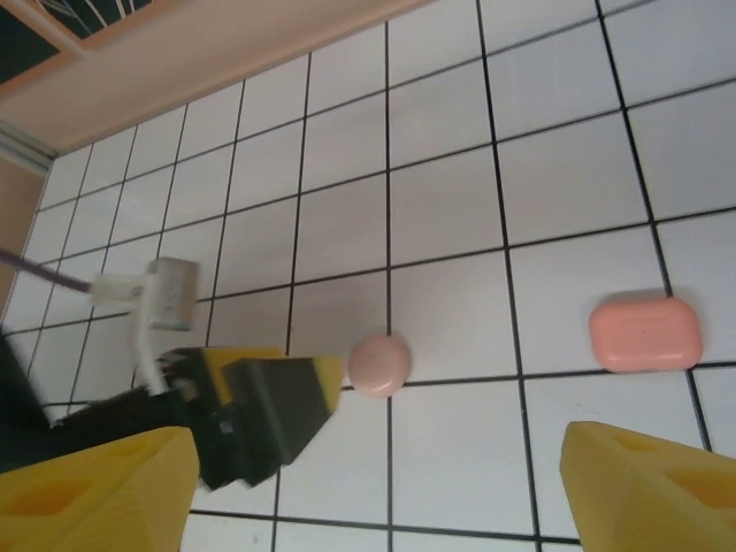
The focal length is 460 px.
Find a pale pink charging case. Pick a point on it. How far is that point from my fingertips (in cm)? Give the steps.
Where the fingertips would meet: at (377, 448), depth ≈ 9.3 cm
Pale pink charging case: at (637, 336), depth ≈ 27.6 cm
Forward = object depth - fingertip depth = 27.6 - 9.3 = 18.3 cm
Right of the fingertips ≈ 16.3 cm
Down from the fingertips ≈ 0.0 cm
Straight-line distance = sqrt(forward^2 + right^2 + down^2) = sqrt(18.3^2 + 16.3^2 + 0.0^2) = 24.5 cm
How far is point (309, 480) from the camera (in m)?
0.36
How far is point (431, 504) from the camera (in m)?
0.31
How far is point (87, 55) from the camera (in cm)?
59.7
